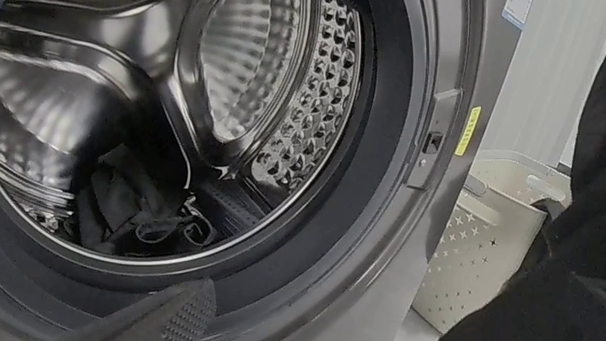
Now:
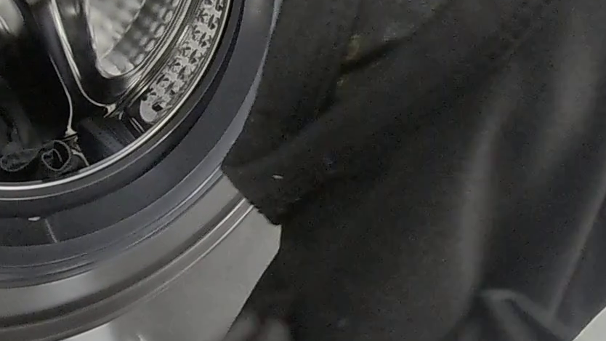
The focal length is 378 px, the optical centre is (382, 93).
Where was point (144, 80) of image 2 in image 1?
[257, 142]
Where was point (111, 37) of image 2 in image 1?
[225, 103]
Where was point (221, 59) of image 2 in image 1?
[355, 131]
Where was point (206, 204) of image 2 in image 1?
[343, 269]
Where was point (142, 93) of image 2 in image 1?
[255, 155]
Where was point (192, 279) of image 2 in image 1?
[321, 338]
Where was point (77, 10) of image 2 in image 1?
[195, 80]
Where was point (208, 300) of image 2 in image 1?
out of view
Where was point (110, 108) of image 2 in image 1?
[225, 170]
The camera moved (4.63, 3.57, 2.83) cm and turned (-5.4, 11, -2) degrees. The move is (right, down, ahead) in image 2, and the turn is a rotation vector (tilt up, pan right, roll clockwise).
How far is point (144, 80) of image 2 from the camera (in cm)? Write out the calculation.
Match in image 1: (257, 142)
Lens distortion: too large to triangulate
Estimated depth ~ 50.5 cm
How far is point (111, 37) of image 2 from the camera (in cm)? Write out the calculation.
Match in image 1: (225, 103)
Lens distortion: too large to triangulate
Estimated depth ~ 45.0 cm
